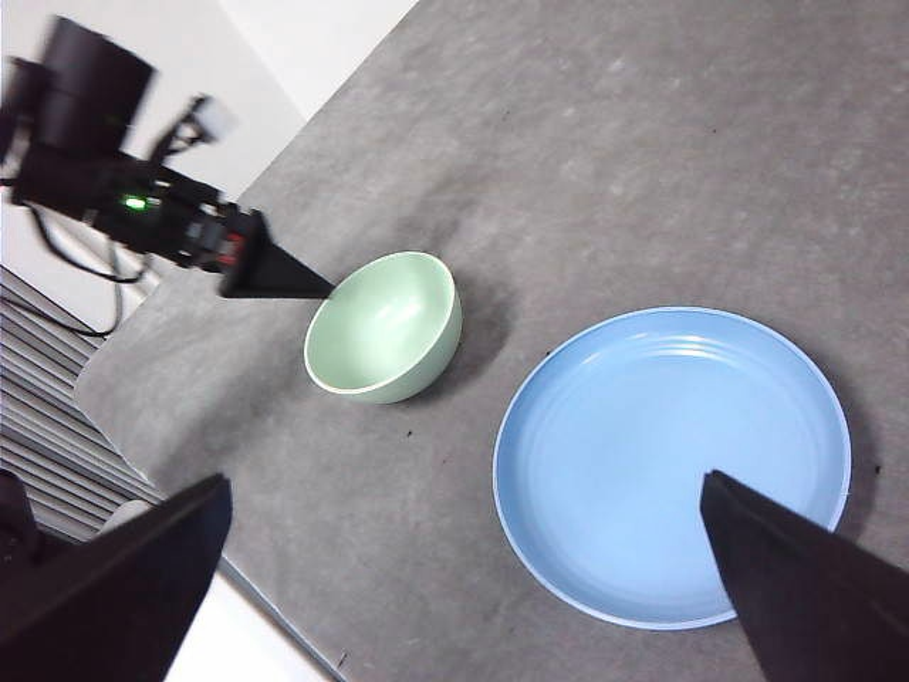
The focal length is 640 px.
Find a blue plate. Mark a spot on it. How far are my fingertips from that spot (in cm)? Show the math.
Where the fingertips would meet: pixel (470, 493), depth ≈ 12.3 cm
Blue plate: pixel (661, 397), depth ≈ 40.7 cm
Ahead = object depth − fingertip depth = 40.7 − 12.3 = 28.4 cm
Right of the fingertips ≈ 12.3 cm
Down from the fingertips ≈ 0.7 cm
Straight-line distance = √(ahead² + right² + down²) = √(28.4² + 12.3² + 0.7²) = 31.0 cm
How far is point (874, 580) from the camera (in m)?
0.081
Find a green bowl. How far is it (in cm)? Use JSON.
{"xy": [384, 334], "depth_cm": 55.2}
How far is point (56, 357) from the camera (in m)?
1.399
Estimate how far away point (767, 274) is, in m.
0.430
